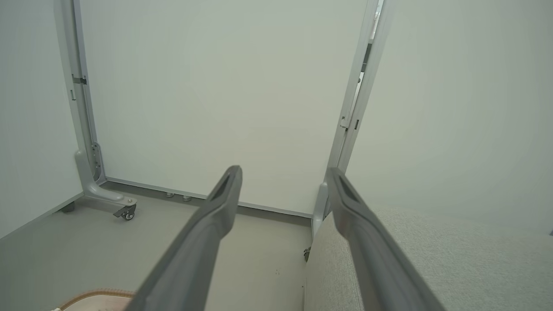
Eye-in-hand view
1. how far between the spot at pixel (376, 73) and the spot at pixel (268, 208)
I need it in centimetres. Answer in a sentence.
The spot at pixel (268, 208) lies at a distance from the spot at pixel (376, 73) of about 63.5 cm.
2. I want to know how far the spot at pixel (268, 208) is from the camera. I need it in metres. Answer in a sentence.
The spot at pixel (268, 208) has a depth from the camera of 0.890 m.
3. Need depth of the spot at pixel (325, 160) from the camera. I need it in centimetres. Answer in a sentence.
The distance from the camera to the spot at pixel (325, 160) is 79.8 cm.
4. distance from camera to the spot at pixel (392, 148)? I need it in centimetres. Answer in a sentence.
The estimated depth of the spot at pixel (392, 148) from the camera is 75.5 cm.
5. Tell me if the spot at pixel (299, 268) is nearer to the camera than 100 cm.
Yes
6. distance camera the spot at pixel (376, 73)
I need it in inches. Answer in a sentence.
Looking through the camera, the spot at pixel (376, 73) is about 26.8 in away.
